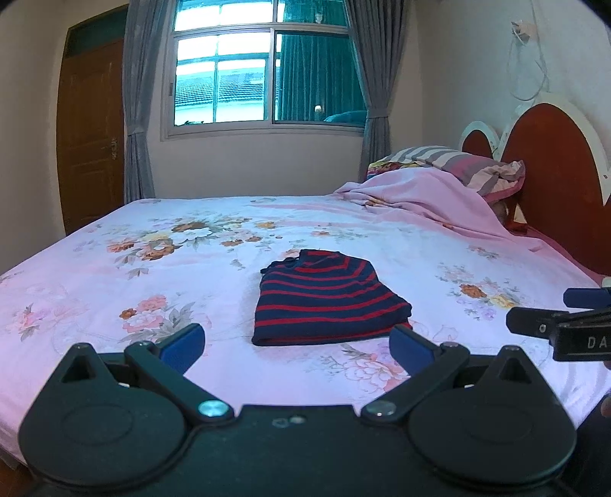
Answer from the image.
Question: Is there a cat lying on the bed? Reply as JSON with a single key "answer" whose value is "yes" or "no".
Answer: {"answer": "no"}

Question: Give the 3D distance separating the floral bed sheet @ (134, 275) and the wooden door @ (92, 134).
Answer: 7.1 ft.

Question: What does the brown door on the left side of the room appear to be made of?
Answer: Wood

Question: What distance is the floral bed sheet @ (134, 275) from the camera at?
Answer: 1.8 ft.

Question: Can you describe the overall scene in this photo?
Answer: A bedroom is seen from behind a black gripper with blue pads on its fingers. A dark navy garment with red stripes lies on a bed covered with a pale pink floral sheet, with a striped pillow near the headboard. Behind the bed are a window framed by grey curtains and a brown door.

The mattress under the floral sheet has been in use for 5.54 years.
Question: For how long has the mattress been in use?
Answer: 5.54 years

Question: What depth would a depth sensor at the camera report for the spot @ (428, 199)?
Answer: 3.1 ft.

